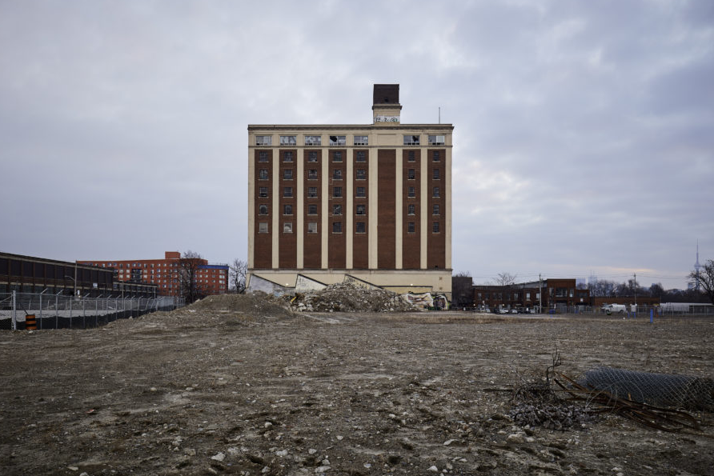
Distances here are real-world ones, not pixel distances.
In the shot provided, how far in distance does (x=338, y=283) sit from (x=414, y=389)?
48.1 metres

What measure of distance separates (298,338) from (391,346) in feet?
15.7

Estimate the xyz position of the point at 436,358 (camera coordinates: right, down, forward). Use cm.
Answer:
(214, 325, 1191)

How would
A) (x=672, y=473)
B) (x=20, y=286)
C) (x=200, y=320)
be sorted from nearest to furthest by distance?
(x=672, y=473) → (x=200, y=320) → (x=20, y=286)

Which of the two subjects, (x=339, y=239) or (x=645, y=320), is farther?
(x=339, y=239)

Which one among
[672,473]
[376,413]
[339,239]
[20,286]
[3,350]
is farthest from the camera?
[20,286]

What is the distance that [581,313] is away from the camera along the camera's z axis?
67435 millimetres

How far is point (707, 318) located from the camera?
46.9 metres

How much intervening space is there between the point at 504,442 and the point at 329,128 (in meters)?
62.8

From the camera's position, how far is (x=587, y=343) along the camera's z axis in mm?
16409

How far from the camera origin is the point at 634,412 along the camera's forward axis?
637cm

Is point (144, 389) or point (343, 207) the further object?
point (343, 207)

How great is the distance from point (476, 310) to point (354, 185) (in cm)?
3372

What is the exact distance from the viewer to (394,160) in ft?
212

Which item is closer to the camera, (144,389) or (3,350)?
(144,389)

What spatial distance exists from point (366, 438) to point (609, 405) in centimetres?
379

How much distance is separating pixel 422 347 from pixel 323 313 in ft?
95.0

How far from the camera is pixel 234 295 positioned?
3531 cm

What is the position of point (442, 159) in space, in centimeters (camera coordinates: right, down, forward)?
(1239, -1144, 6432)

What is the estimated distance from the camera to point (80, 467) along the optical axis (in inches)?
183

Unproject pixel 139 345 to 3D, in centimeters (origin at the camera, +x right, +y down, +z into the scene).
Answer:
(-775, 382, 1556)

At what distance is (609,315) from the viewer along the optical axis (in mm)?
56167

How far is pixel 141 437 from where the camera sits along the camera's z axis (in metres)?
5.60
